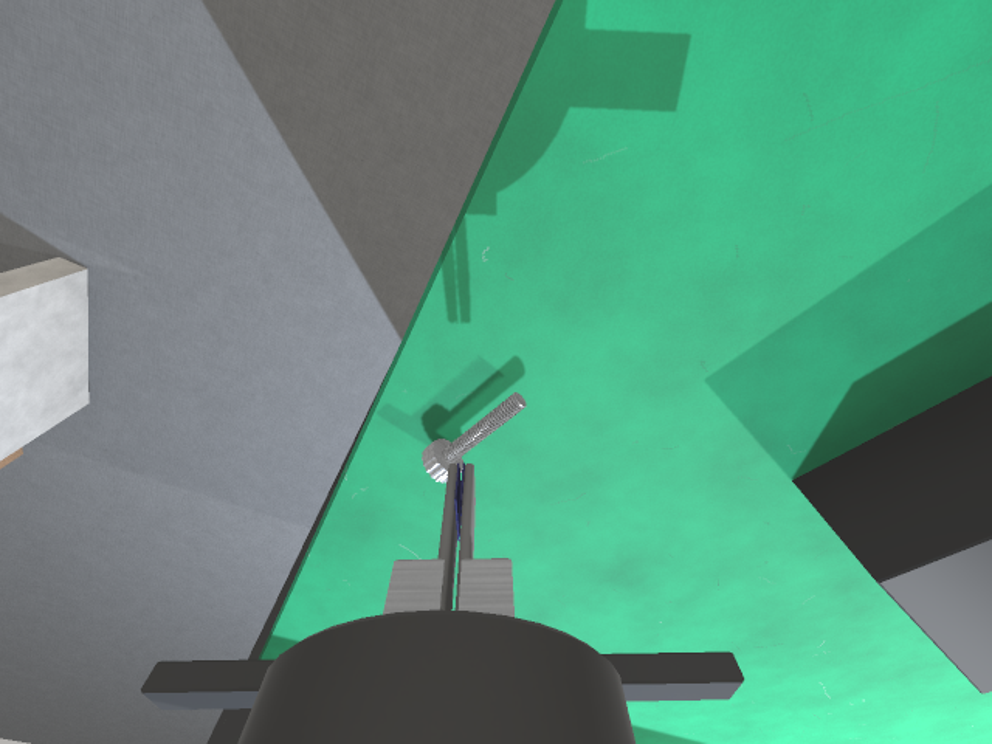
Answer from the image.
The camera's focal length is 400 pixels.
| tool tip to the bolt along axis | 0.034m |
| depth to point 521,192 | 0.134m |
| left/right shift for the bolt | 0.007m left |
